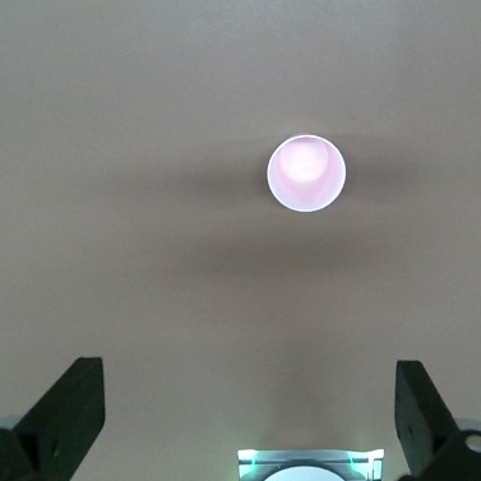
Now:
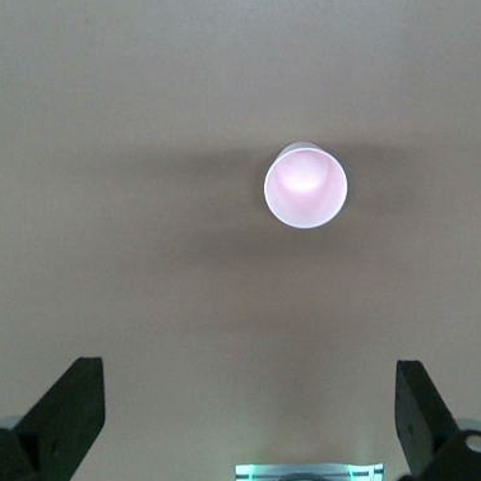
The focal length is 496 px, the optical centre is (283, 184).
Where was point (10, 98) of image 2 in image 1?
[27, 91]
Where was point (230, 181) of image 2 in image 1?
[234, 171]
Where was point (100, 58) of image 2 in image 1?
[112, 52]
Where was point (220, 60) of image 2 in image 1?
[225, 55]
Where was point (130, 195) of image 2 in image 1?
[139, 184]
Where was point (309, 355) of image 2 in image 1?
[310, 341]
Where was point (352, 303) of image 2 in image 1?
[352, 290]
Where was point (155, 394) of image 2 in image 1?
[160, 380]
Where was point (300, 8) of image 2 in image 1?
[301, 6]
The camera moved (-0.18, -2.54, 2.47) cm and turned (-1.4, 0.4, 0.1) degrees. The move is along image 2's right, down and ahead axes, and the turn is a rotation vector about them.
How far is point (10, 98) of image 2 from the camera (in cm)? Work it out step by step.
In image 1: (27, 91)
Lens distortion: small
With the camera's turn undone = (27, 91) rotated by (1.4, -0.4, -0.1) degrees = (21, 78)
Shift in y = 78 - 98 = -20 px
Pixels from centre = 78 - 184 = -106 px
Depth = (focal length × move down - pixels from centre × move ahead) / shift = (496 × (-2.54) - (-106) × 2.47) / (-20) = (-1259.84 - (-261.82)) / (-20) = -998.02 / (-20) = 49.9 cm
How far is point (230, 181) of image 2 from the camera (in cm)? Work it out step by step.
In image 1: (234, 171)
Lens distortion: small
With the camera's turn undone = (234, 171) rotated by (1.4, -0.4, -0.1) degrees = (230, 159)
Shift in y = 159 - 181 = -22 px
Pixels from centre = 159 - 184 = -25 px
Depth = (focal length × move down - pixels from centre × move ahead) / shift = (496 × (-2.54) - (-25) × 2.47) / (-22) = (-1259.84 - (-61.75)) / (-22) = -1198.09 / (-22) = 54.5 cm
